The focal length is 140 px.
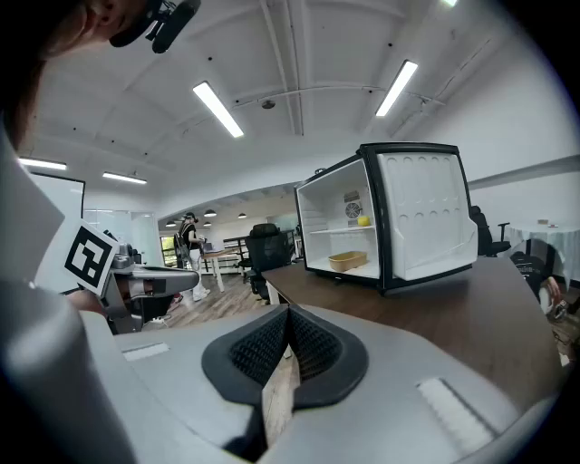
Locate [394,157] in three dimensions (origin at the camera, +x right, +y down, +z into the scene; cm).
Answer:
(32.7, -23.8, 33.5)

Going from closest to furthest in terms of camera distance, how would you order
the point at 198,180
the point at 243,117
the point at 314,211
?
the point at 314,211 → the point at 243,117 → the point at 198,180

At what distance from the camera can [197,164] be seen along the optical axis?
323.9 cm

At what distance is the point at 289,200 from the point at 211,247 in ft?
10.218

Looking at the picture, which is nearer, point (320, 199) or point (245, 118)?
point (320, 199)

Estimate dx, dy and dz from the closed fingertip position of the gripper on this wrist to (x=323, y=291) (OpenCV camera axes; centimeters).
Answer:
(14.2, 17.9, 40.6)

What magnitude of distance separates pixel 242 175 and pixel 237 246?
6.102ft

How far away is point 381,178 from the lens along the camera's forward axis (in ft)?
1.148

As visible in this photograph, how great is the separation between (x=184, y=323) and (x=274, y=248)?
64.65 inches

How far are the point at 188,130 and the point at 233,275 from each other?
359.7 centimetres

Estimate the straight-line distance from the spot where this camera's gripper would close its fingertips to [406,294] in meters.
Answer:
0.475

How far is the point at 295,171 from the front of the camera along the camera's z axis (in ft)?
10.644

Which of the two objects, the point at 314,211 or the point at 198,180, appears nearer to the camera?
the point at 314,211

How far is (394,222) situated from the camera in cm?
34.1

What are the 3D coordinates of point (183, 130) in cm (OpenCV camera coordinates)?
(-202.2, -195.9, 183.5)

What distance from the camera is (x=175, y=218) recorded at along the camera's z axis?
13.295ft

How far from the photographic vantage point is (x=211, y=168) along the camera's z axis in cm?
325.3

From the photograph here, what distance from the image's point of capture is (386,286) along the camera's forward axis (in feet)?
1.206

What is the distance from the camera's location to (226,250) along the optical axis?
2.837 m

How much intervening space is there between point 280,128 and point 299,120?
0.527 m

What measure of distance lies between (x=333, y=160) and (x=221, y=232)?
4217mm

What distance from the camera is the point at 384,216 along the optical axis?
355 mm

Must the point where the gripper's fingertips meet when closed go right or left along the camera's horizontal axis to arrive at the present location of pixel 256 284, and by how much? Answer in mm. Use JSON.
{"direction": "left", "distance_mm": 360}

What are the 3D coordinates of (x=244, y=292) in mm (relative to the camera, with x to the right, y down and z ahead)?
(-851, 1104, 2363)

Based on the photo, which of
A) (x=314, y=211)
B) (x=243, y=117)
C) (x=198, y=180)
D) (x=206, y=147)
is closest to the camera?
(x=314, y=211)

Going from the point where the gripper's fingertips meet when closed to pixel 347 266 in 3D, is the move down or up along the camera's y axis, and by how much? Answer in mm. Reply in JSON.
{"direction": "down", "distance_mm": 88}

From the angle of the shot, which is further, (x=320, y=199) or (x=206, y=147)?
(x=206, y=147)
